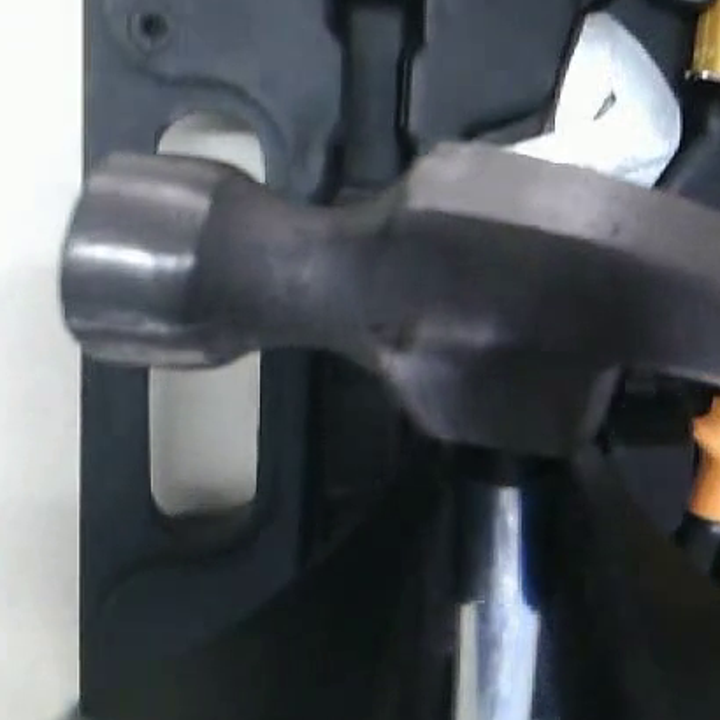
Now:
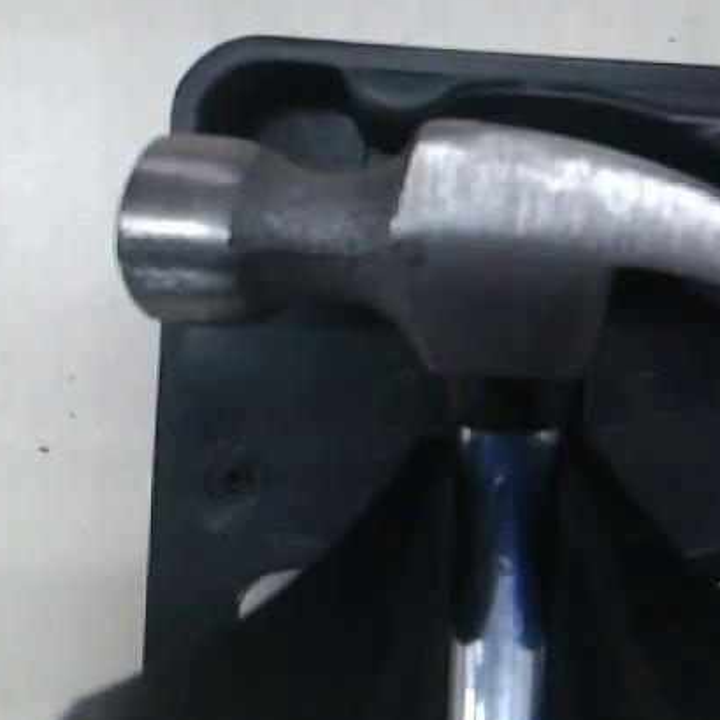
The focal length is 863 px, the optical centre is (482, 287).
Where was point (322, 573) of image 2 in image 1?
on the gripper
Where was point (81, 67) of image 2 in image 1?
out of view
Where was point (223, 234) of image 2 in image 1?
moved
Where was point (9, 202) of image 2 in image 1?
out of view
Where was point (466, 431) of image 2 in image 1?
moved
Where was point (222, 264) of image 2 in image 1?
moved
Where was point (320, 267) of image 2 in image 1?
moved
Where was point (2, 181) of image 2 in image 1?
out of view
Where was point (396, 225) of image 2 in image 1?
moved
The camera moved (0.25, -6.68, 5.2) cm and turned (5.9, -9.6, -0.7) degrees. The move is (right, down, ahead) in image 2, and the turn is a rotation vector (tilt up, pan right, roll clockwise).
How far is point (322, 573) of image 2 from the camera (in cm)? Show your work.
Match in image 1: it moves with the camera, so can't triangulate
Depth by eye ≈ 8.0 cm
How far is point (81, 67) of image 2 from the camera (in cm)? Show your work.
Match in image 1: out of view, so can't triangulate
Depth by eye ≈ 16.8 cm
